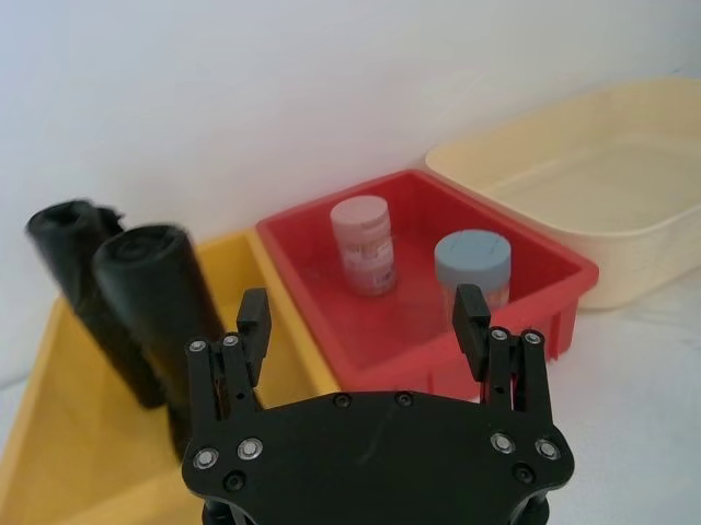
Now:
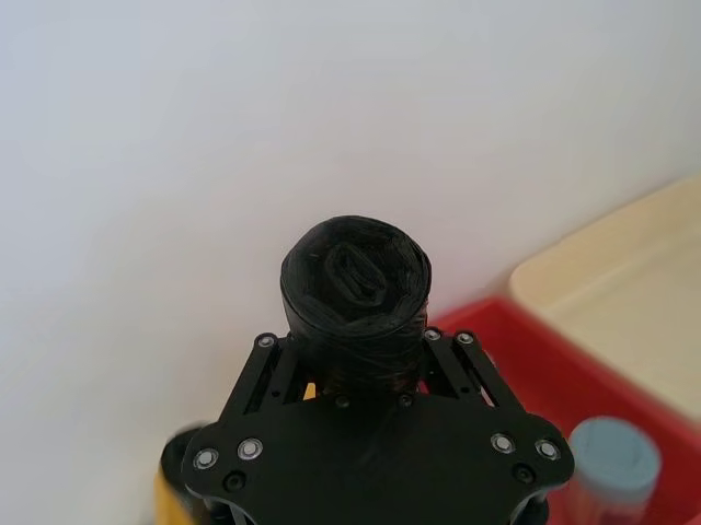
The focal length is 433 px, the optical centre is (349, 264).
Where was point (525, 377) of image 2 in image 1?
[435, 244]
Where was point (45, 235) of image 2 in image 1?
out of view
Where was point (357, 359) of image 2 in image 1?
on the gripper
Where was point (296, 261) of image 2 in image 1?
moved
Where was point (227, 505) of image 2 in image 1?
on the gripper
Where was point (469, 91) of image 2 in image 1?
out of view
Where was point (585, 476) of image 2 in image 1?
[444, 266]
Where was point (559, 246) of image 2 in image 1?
[487, 141]
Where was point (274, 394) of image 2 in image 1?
on the gripper
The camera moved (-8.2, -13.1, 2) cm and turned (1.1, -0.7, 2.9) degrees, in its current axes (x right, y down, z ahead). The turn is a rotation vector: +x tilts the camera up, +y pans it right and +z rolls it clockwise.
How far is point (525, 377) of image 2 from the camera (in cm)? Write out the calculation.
Match in image 1: (435, 244)
Lens distortion: small
With the camera's turn undone = (435, 244) rotated by (-1.1, 0.7, -2.9) degrees = (440, 248)
Shift in y = 248 - 377 = -129 px
Pixels from centre = 248 - 264 = -16 px
Depth = (focal length * move down - pixels from centre * move ahead) / shift = (433 * (-13.1) - (-16) * 2) / (-129) = (-5672.3 - (-32)) / (-129) = -5640.3 / (-129) = 43.7 cm
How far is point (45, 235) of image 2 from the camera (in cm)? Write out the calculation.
Match in image 1: out of view, so can't triangulate
Depth by eye: about 26.5 cm
